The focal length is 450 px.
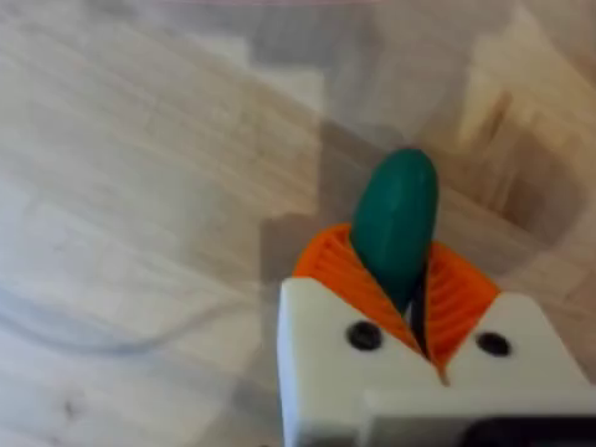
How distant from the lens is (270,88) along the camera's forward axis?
0.18 metres

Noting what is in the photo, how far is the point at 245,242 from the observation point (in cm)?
20.6

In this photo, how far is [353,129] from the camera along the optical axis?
0.626ft

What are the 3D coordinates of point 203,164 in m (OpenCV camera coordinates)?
(-0.041, -0.025, 0.191)

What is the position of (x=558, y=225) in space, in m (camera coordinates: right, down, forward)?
(0.118, 0.001, 0.215)

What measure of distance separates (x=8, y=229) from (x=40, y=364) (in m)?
0.07

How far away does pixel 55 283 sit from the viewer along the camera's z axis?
0.21 metres

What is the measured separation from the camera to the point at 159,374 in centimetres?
22.9

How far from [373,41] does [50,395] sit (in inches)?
9.15

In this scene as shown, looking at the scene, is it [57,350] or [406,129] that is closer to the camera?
[406,129]

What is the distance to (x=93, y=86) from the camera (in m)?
0.18

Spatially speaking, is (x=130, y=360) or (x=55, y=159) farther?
(x=130, y=360)

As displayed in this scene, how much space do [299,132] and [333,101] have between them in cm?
1.8

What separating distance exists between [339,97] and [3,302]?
182 millimetres

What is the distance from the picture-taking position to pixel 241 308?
0.22 metres

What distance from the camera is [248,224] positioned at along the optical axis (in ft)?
0.67

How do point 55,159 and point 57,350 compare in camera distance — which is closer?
point 55,159

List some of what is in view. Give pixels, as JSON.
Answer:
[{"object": "vegetable", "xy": [395, 225]}]
